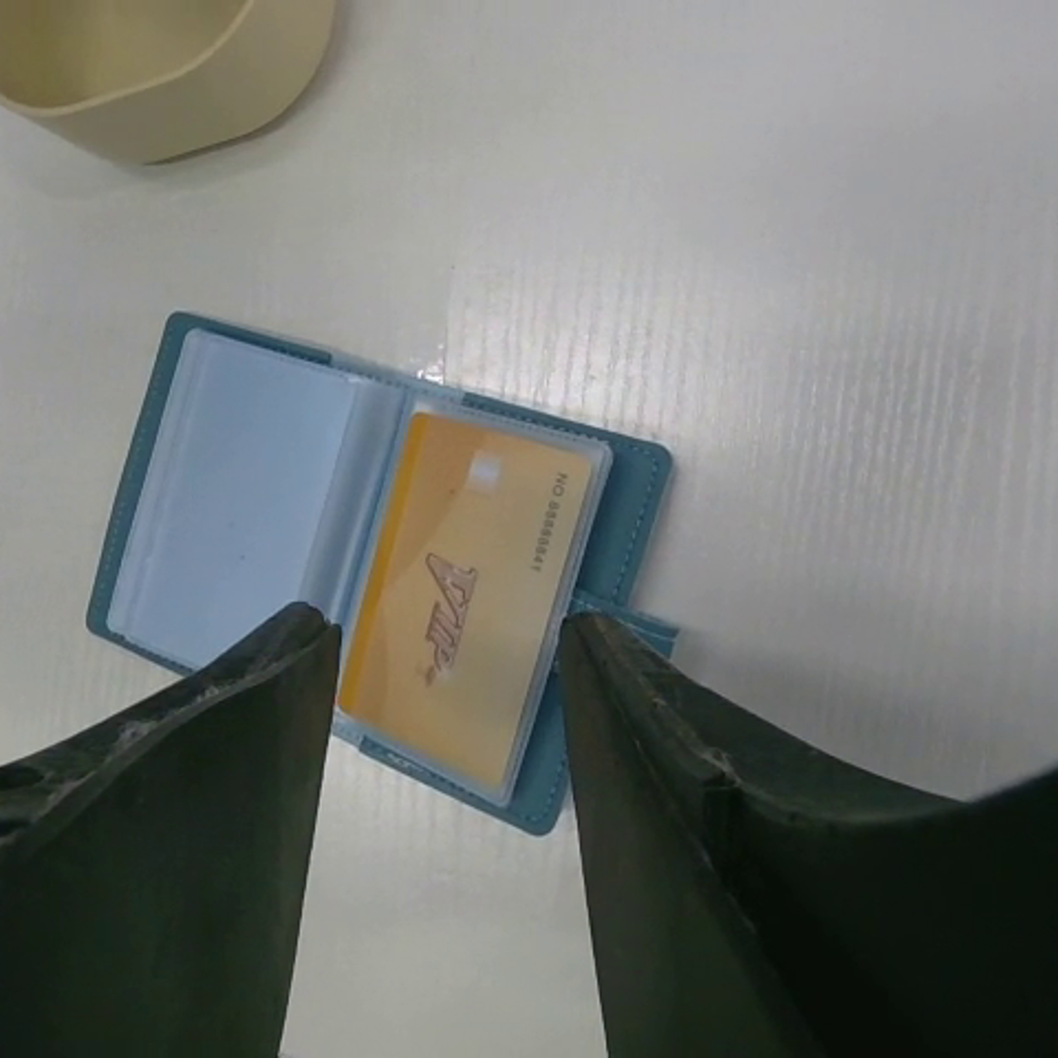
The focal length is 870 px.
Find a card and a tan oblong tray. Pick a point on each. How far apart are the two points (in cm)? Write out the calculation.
Card: at (488, 512), depth ≈ 22.0 cm
Tan oblong tray: at (252, 54), depth ≈ 22.4 cm
Gap across the image ≈ 13.4 cm
Depth gap = 22.4 - 22.0 = 0.4 cm
Total distance = sqrt(gap across the image^2 + depth gap^2) = sqrt(13.4^2 + 0.4^2) = 13.4 cm
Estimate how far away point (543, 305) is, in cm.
23.1
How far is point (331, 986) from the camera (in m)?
0.24
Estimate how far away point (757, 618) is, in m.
0.22
